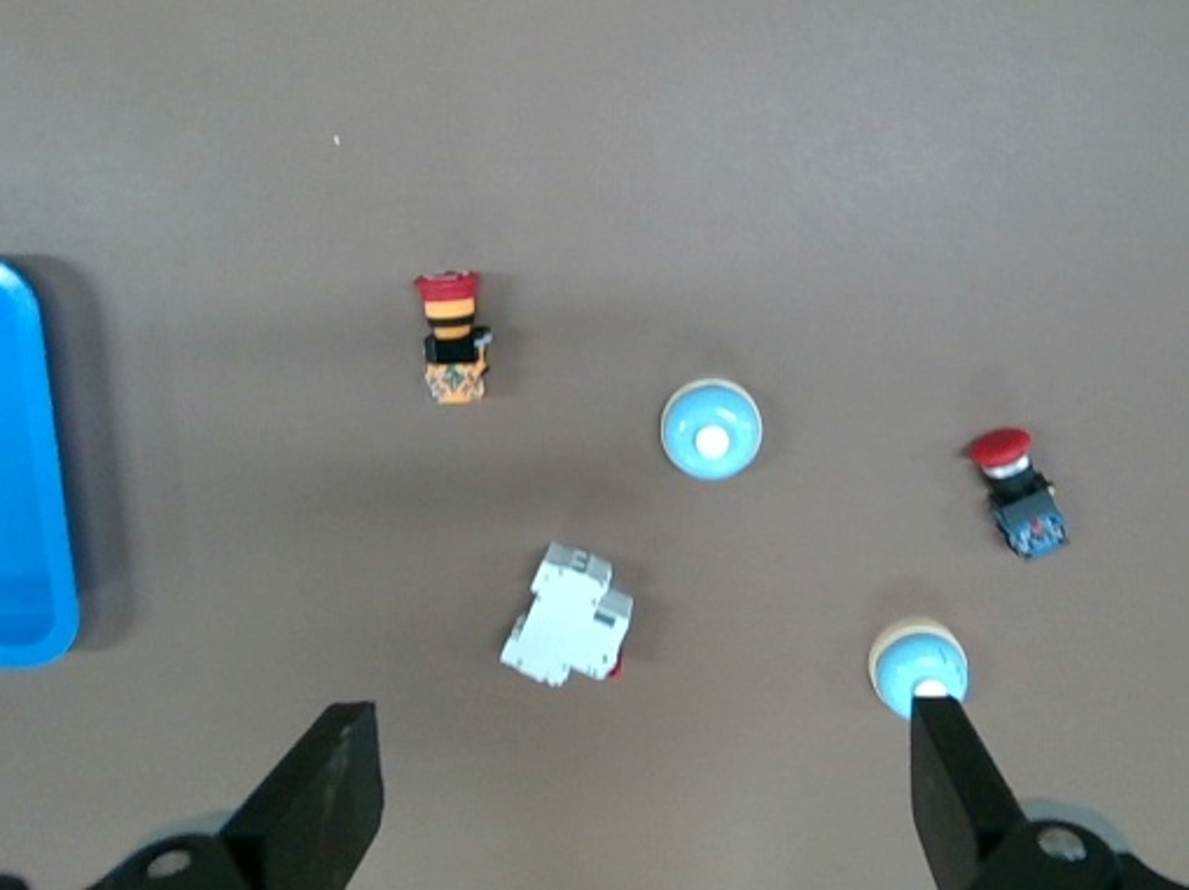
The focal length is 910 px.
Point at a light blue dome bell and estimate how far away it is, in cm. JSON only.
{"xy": [711, 419], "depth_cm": 55.1}
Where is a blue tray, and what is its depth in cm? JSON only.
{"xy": [15, 615], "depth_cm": 59.4}
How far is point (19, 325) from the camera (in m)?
0.53
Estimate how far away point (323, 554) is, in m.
0.60
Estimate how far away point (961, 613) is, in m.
0.61
